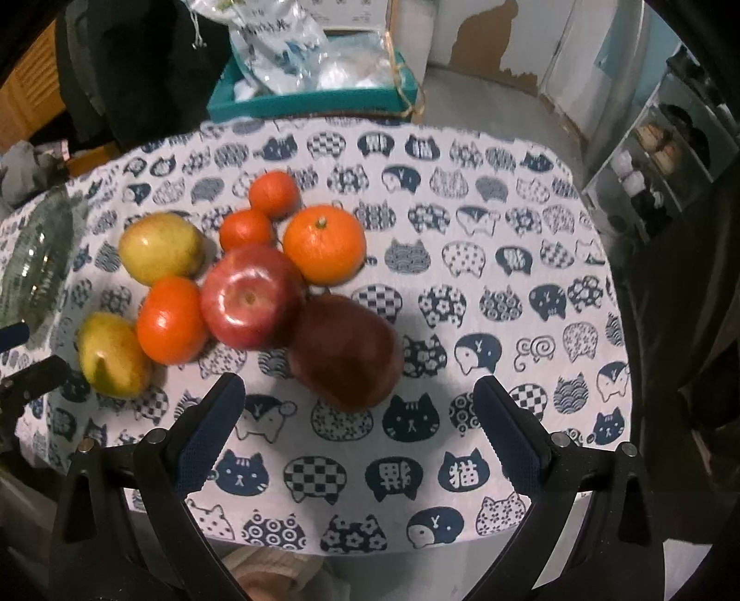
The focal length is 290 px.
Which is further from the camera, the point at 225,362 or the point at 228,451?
the point at 225,362

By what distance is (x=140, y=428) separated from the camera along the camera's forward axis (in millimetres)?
163

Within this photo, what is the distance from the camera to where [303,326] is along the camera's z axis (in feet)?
0.540

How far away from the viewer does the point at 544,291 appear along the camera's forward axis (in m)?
0.223

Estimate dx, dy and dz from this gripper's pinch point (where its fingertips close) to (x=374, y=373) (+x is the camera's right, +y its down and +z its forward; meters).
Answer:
(0.008, 0.003, 0.020)

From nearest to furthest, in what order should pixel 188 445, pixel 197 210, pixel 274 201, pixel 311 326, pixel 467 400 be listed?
1. pixel 188 445
2. pixel 311 326
3. pixel 467 400
4. pixel 274 201
5. pixel 197 210

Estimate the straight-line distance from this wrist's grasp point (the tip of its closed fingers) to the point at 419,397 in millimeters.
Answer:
87

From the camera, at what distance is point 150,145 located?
0.863 ft

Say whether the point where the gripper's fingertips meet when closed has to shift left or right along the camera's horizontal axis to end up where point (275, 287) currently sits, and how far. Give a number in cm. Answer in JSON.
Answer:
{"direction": "left", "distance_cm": 5.1}

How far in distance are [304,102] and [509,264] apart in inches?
14.85

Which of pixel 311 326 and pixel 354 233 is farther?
pixel 354 233

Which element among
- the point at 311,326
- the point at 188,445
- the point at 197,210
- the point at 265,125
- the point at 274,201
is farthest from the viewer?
the point at 265,125

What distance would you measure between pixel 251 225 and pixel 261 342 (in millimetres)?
95

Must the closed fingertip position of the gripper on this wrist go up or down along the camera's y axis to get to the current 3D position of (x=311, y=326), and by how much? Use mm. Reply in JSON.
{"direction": "up", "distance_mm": 21}

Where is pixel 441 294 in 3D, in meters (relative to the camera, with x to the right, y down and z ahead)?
(0.069, -0.004, 0.230)

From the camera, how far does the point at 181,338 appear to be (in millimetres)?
162

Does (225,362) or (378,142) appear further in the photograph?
(378,142)

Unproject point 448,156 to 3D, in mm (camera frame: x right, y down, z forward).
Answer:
(99, -156, 273)

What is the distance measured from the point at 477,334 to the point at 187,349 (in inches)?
8.55

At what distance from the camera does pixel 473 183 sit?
269 millimetres

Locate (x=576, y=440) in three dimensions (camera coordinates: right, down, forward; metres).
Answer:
(0.188, 0.122, 0.169)

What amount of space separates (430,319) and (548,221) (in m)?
0.175

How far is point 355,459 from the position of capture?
16.9 centimetres

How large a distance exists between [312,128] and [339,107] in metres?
0.164

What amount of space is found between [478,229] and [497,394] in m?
0.203

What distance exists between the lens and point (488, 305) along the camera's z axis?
0.737ft

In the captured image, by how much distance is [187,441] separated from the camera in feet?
0.211
